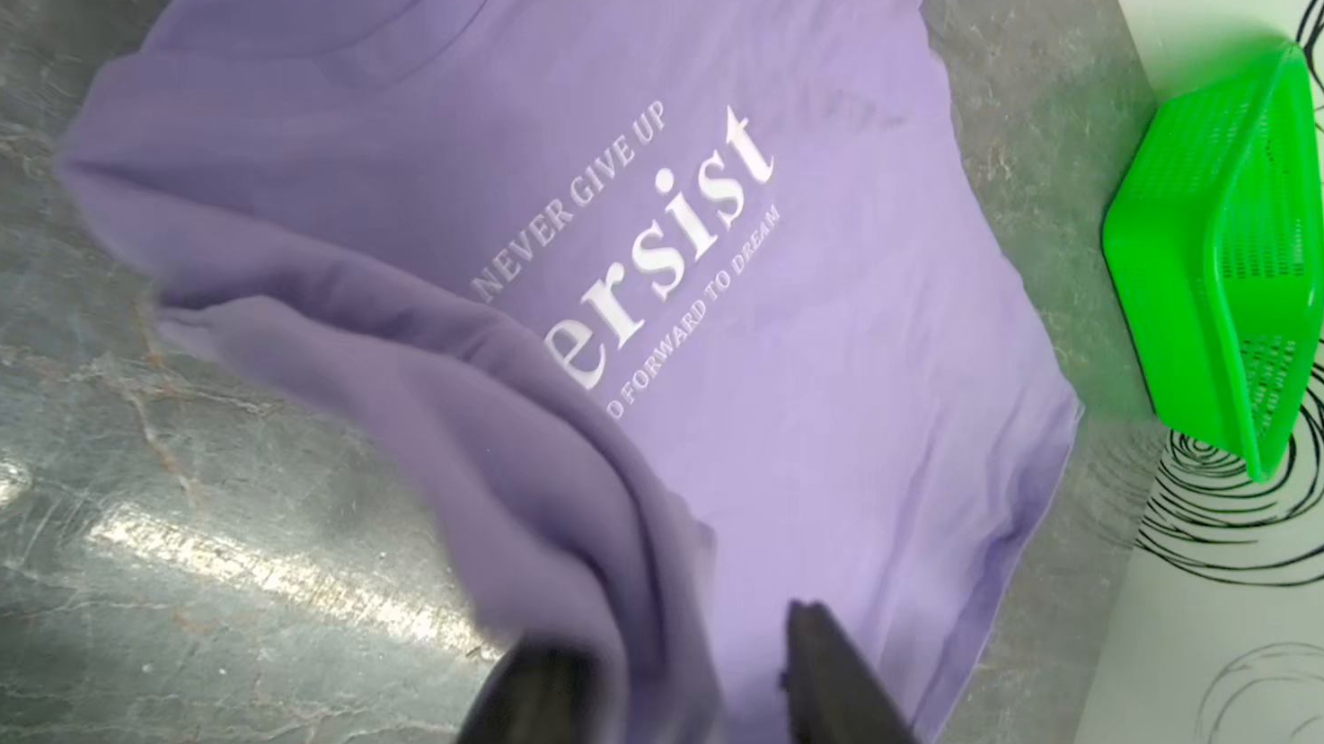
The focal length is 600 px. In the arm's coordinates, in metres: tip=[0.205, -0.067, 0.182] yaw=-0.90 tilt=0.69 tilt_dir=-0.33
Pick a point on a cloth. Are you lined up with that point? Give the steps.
Cloth: pixel (515, 157)
Going straight down, the gripper lands at: (426, 382)
Gap right in the image ≈ 0.037 m
Gap up in the image ≈ 0.082 m
Image right, in the arm's axes = (cos(yaw), sin(yaw)) = (cos(-0.90), sin(-0.90)) = (0.622, -0.783)
Image up, in the arm's axes = (-sin(yaw), cos(yaw)) = (0.783, 0.622)
Move = gap right · image right + gap up · image up = 0.037 · (0.622, -0.783) + 0.082 · (0.783, 0.622) = (0.087, 0.022) m
Goal = tip + move = (0.205, -0.067) + (0.087, 0.022) = (0.292, -0.045) m
Length of the move = √(0.087² + 0.022²) = 0.090 m
Lined up (within 0.02 m)? 0.090 ≥ 0.02, so no
